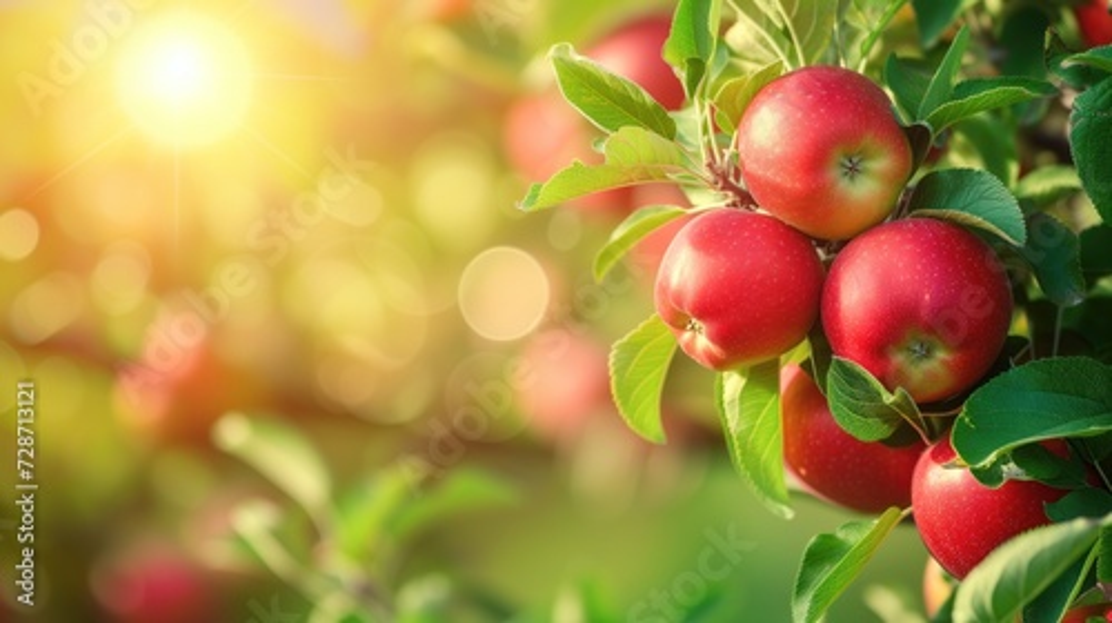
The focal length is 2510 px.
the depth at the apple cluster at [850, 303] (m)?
0.966 m.
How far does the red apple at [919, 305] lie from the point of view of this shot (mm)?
965 mm.
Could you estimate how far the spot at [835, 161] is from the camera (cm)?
97.6 cm.
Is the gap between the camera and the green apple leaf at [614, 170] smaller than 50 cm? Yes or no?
No.
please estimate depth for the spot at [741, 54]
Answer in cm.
111.6 cm.
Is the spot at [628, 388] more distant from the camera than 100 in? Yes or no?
No.
